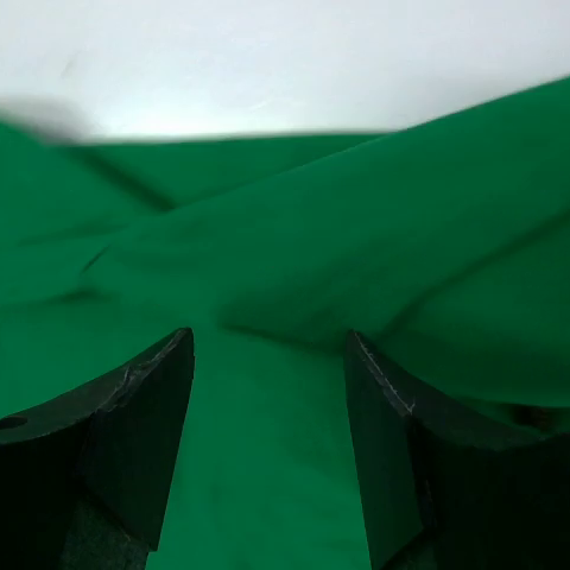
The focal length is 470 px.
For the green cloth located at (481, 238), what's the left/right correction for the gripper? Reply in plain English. Just about 6.8 centimetres to the right.
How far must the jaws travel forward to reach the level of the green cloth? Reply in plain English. That'd be 2.4 centimetres.
